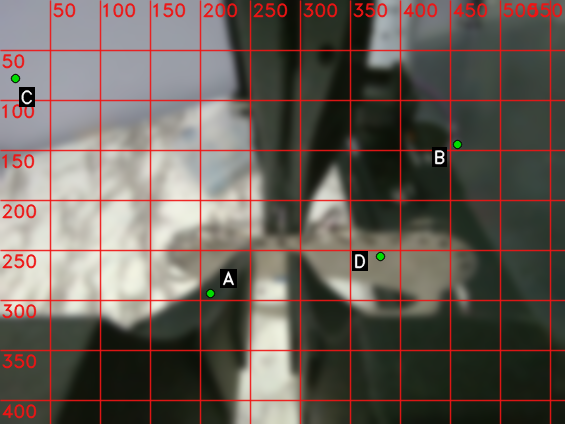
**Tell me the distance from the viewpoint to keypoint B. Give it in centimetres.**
51.3

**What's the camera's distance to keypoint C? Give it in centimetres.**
67.4

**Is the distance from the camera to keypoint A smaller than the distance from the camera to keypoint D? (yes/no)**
Yes

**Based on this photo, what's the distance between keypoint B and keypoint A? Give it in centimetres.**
51.8

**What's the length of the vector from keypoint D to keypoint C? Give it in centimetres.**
82.5

